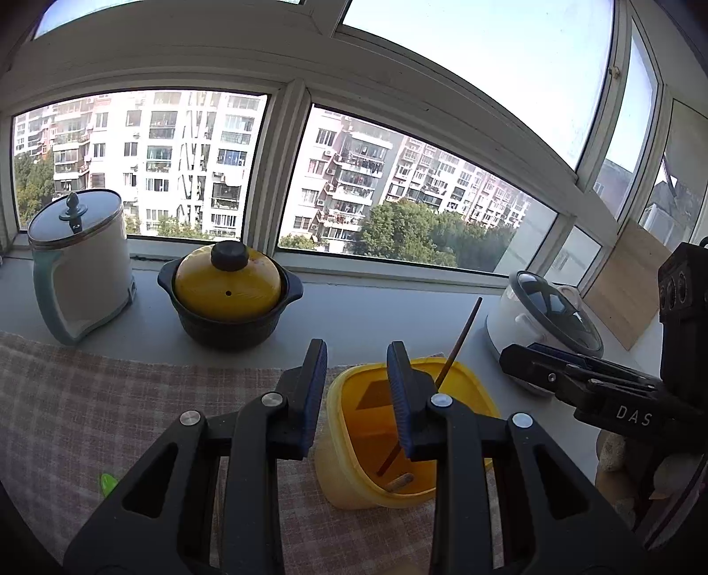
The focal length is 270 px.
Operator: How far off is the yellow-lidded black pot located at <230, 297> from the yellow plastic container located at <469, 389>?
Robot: 10.7 inches
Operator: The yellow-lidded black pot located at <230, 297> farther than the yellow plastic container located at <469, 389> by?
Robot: 2.4 inches
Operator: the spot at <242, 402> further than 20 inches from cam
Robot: nope
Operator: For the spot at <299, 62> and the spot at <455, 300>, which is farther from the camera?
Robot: the spot at <455, 300>
